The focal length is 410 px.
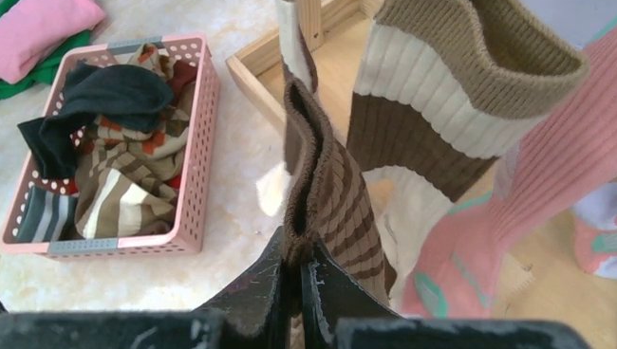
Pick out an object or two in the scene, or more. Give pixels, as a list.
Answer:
- narrow-striped sock (334,205)

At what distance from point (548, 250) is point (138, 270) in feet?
1.514

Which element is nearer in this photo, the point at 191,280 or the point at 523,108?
the point at 523,108

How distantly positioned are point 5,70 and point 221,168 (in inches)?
15.24

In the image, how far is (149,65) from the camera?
53.1 centimetres

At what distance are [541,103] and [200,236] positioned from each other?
0.427 m

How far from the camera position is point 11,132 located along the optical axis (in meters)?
0.631

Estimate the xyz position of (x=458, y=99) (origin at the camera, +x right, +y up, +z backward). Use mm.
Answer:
(47, 23, -128)

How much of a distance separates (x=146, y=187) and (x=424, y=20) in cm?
41.9

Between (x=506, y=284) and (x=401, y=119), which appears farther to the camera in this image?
(x=506, y=284)

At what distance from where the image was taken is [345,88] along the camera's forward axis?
565 millimetres

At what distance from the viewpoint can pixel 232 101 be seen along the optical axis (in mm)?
592

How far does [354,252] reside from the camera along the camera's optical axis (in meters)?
0.147

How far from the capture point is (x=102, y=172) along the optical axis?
46.2 cm

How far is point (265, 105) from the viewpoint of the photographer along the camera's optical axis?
0.525 meters

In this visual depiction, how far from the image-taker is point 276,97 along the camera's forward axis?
1.882ft

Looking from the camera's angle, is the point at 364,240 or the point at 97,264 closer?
the point at 364,240

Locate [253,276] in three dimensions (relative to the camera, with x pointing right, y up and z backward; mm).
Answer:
(-13, -24, -96)
